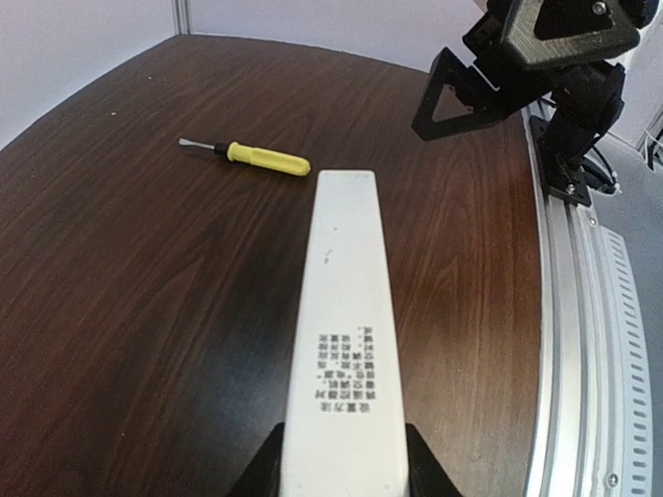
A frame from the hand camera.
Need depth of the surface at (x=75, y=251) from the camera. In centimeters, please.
24.3 cm
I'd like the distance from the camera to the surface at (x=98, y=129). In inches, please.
13.9 in
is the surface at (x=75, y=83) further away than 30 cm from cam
yep
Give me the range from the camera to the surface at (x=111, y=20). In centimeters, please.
44.9 cm
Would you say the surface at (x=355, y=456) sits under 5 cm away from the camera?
nope
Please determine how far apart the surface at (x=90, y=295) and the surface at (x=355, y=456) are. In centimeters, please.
24.8 cm
